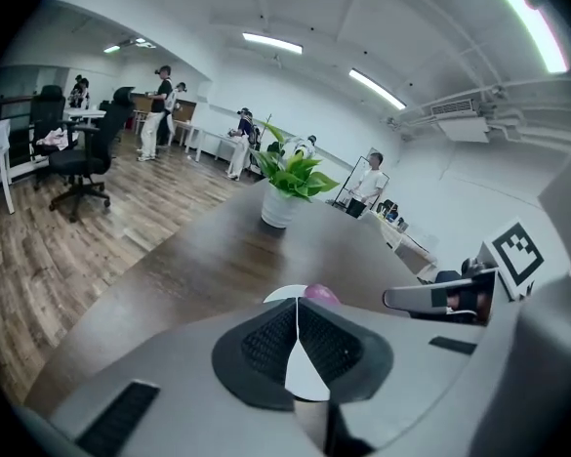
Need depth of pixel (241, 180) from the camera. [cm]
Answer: 318.9 cm or so.
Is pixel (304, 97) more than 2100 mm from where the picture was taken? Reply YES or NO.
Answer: YES.
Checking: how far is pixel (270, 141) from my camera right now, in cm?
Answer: Maybe 357.6 cm.
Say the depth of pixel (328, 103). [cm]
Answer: I'd estimate 297.6 cm.
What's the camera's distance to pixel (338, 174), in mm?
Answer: Depth: 3660 mm.
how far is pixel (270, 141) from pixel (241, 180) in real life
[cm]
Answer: They're about 141.8 cm apart.
